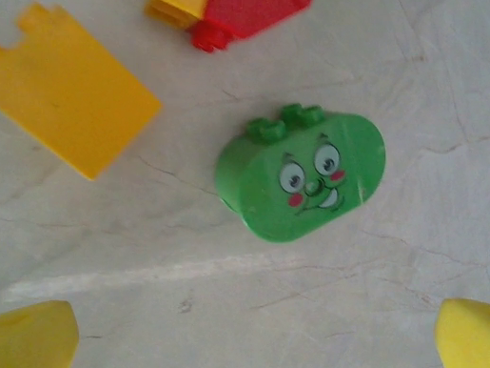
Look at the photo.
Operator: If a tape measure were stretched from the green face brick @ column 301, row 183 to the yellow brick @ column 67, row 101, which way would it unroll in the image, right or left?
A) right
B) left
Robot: B
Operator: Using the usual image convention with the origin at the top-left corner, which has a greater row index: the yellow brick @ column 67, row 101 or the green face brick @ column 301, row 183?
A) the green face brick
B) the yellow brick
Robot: A
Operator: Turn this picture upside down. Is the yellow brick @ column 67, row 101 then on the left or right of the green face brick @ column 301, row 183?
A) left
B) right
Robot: B
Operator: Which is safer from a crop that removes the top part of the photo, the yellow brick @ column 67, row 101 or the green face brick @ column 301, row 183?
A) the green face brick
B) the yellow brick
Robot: A
